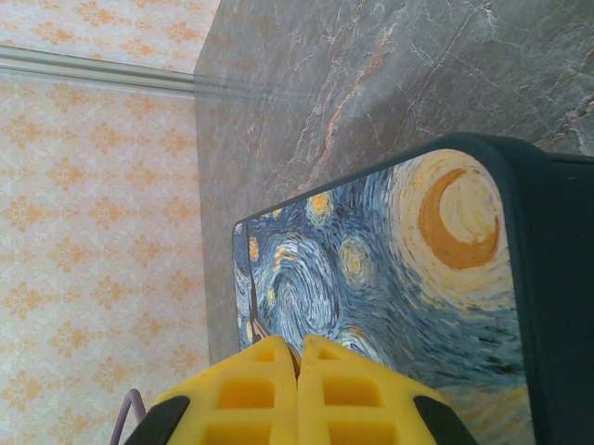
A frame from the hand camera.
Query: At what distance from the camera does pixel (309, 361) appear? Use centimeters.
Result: About 8 centimeters from the camera.
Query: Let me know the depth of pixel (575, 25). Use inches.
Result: 5 inches, roughly.
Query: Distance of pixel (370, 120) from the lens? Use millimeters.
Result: Somewhere near 215 millimeters.
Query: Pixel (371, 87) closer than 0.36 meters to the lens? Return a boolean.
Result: True
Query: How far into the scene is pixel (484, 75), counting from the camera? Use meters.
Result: Estimated at 0.15 meters.
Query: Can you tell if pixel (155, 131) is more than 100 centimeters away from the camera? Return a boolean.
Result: False
